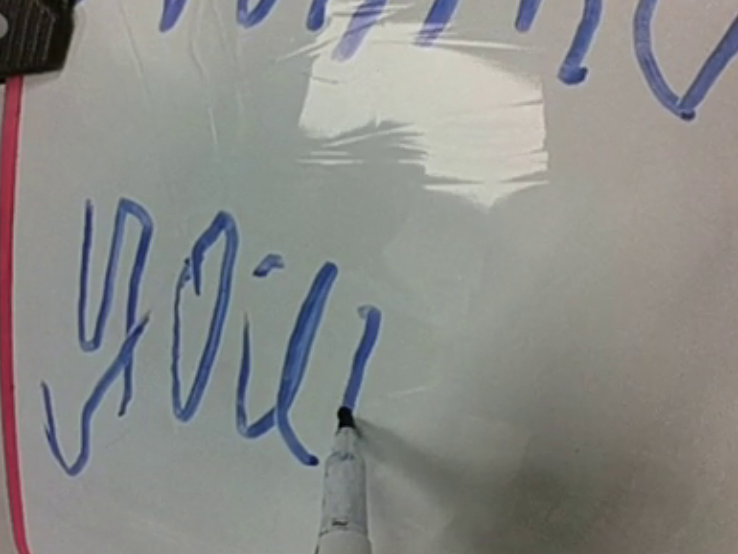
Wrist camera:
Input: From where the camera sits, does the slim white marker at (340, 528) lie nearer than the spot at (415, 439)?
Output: Yes
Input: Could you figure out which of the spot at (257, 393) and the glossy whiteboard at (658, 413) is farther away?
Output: The spot at (257, 393)
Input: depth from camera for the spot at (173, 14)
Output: 13.0 cm
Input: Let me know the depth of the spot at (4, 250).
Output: 16.4 cm
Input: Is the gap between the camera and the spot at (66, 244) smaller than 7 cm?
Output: No
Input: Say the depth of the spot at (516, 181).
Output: 11.6 cm
